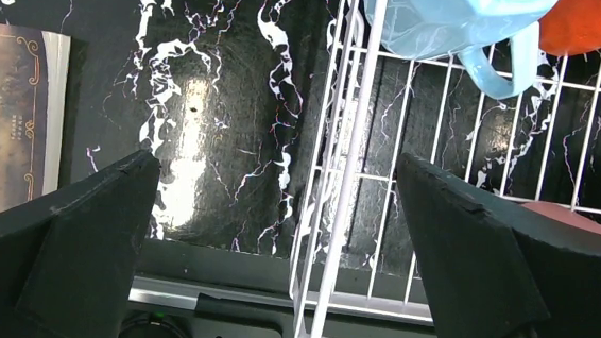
If the orange-red mug slid straight toward the gripper, which way would it move across this image, left or right?
Answer: Left.
If you swept your gaze across the photo from one side edge to the other, which edge, left or right, should you start from to reach the orange-red mug as early as possible?
Answer: Right.
